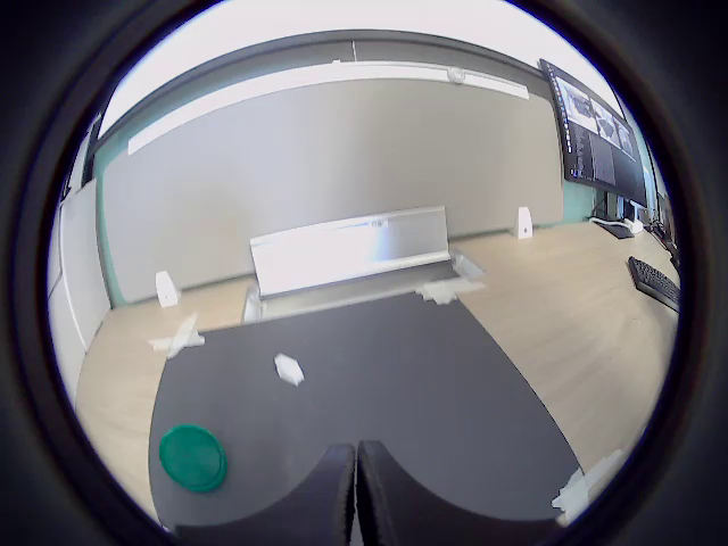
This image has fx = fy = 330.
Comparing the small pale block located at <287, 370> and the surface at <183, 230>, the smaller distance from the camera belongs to the small pale block located at <287, 370>.
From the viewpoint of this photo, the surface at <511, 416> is 22.3 centimeters away.
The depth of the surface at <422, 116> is 45.1 centimeters.
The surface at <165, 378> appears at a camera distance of 29.4 centimeters.
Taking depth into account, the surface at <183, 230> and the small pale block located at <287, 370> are 32.4 centimeters apart.
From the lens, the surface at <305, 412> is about 26.1 centimeters away.
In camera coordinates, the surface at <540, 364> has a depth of 27.2 centimeters.
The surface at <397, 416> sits 24.8 centimeters from the camera.
